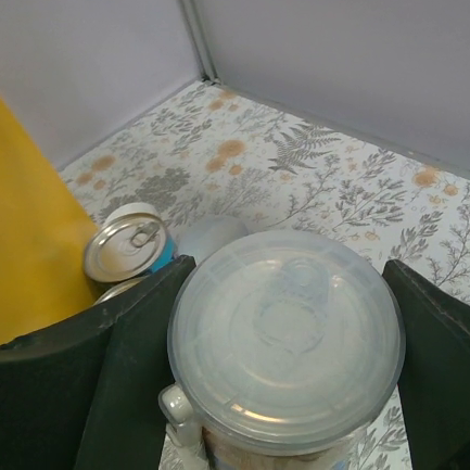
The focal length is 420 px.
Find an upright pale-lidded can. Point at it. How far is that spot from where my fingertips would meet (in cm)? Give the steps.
Where the fingertips would meet: pixel (284, 268), depth ≈ 14.9 cm
Upright pale-lidded can: pixel (284, 318), depth ≈ 11.6 cm
Ahead = object depth - fingertip depth = 11.6 - 14.9 = -3.3 cm
Right of the fingertips ≈ 0.1 cm
Down from the fingertips ≈ 1.0 cm
Straight-line distance = √(ahead² + right² + down²) = √((-3.3)² + 0.1² + 1.0²) = 3.4 cm
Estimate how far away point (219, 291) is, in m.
0.121
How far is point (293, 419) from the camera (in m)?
0.098
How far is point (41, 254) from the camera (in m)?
0.333
